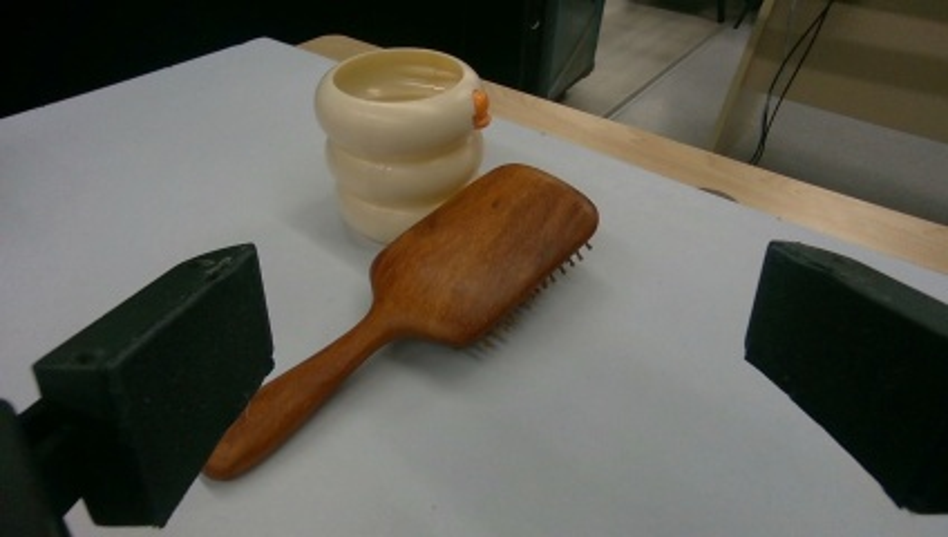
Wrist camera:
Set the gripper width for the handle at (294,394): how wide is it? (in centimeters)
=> around 2.2 centimeters
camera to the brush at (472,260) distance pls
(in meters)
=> around 0.256 meters
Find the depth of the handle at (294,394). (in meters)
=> around 0.227 meters
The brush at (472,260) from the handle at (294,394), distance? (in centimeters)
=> around 10.9 centimeters
